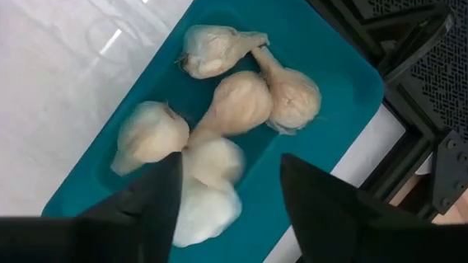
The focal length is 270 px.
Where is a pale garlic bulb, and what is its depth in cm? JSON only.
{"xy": [239, 110], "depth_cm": 16.6}
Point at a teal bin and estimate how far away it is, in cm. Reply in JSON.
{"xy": [246, 0], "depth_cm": 19.4}
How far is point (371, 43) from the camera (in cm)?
21.0
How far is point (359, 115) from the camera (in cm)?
16.7
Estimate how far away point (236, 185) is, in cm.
22.3
